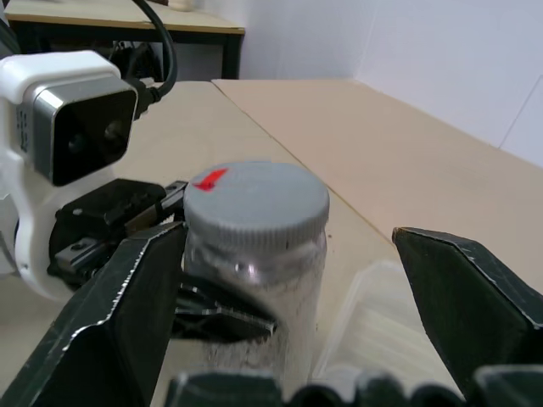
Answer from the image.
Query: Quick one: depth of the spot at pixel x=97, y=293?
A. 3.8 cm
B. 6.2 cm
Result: B
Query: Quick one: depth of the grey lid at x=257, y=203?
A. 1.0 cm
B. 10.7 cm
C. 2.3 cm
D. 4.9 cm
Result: B
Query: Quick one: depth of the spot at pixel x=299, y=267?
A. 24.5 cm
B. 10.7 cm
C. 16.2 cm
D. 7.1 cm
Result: B
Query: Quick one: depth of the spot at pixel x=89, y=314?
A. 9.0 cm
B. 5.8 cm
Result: B
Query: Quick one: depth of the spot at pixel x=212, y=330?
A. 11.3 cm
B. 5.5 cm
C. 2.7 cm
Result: A
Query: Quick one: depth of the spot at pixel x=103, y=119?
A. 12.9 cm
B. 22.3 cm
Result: A
